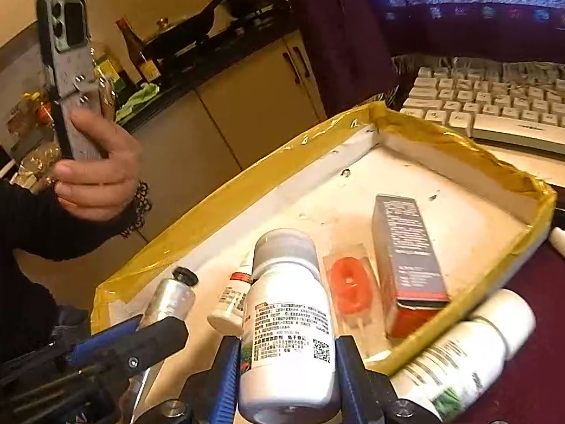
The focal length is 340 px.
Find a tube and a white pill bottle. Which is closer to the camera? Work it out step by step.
Tube: pixel (170, 299), depth ≈ 17.0 cm
White pill bottle: pixel (288, 320), depth ≈ 10.7 cm
Compare the depths: 10.7 < 17.0
Closer: white pill bottle
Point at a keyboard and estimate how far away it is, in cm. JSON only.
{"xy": [547, 120], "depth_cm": 19.8}
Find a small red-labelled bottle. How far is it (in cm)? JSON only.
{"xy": [231, 301], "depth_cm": 19.5}
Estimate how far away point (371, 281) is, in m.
0.200
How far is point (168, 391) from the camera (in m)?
0.206
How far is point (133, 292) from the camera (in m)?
0.264
